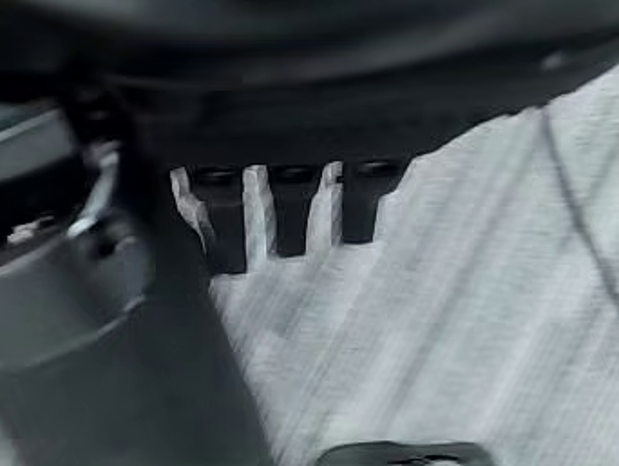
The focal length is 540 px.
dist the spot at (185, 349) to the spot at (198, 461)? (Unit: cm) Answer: 1.8 centimetres
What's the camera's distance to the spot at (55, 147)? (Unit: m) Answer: 0.054 metres
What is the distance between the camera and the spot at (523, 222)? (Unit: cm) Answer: 62.9 centimetres
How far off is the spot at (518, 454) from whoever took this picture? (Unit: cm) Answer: 57.6 centimetres
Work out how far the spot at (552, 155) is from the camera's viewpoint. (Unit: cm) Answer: 64.4 centimetres
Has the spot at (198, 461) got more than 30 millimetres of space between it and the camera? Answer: yes
